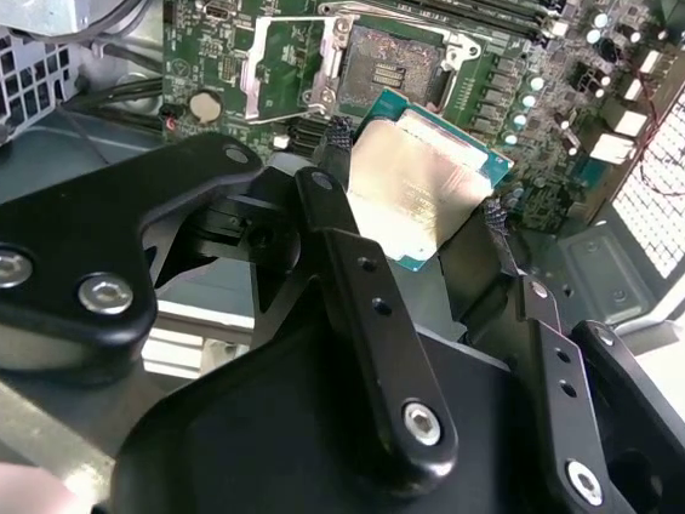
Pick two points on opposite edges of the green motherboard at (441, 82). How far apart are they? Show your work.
True span ≈ 27.6 cm
Edge pixels: (165, 82), (594, 82)
Span in the image = 594 - 165 = 429 px
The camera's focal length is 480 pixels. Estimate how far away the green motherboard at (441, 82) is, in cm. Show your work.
Distance = focal length * true span / span in the image = 480 * 27.6 / 429 = 30.9 cm
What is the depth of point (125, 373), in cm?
6.3
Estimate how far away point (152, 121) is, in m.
0.347
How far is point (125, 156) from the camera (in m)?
0.324
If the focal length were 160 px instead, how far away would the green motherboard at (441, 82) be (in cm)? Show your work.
Distance = focal length * true span / span in the image = 160 * 27.6 / 429 = 10.3 cm
